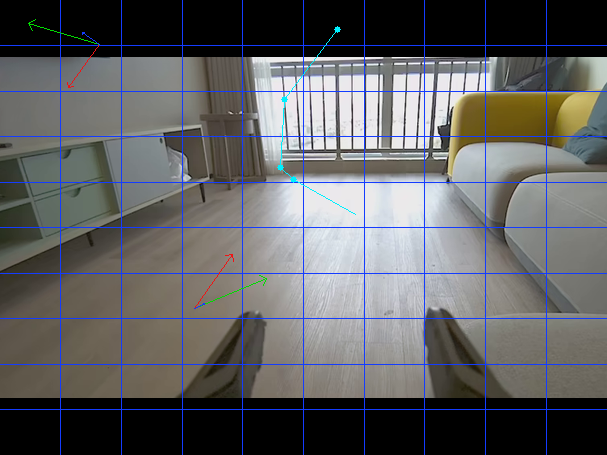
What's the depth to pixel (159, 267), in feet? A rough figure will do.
The camera is 6 ft from pixel (159, 267).
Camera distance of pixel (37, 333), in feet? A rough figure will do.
Looks like 4 ft.
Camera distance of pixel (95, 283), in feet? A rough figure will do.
Close to 5 ft.
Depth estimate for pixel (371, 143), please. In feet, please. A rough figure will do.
Roughly 12 ft from the viewpoint.
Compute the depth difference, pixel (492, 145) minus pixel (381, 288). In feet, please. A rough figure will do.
3 ft more distance.
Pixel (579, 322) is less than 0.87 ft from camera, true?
No.
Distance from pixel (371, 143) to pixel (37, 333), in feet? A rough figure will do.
Straight line: 10 ft.
